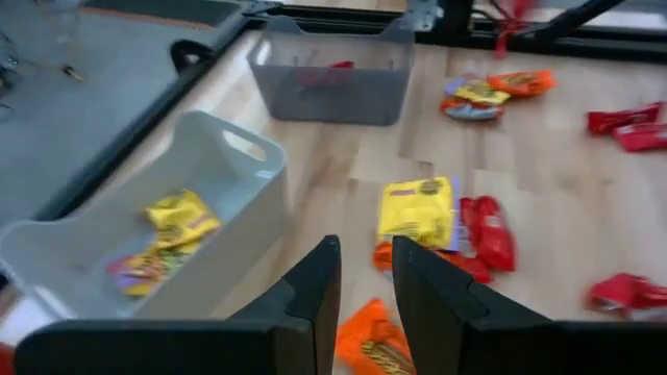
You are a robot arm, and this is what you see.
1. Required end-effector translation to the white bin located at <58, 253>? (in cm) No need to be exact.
left by 25; down by 9; forward by 15
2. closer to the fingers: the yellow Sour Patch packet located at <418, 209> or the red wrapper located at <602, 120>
yellow Sour Patch packet
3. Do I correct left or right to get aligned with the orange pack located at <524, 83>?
right
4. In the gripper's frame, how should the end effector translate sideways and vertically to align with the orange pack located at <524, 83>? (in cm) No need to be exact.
right by 24; up by 4
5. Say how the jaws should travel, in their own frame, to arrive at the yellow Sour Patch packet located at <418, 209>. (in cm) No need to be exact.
right by 7; down by 7; forward by 19
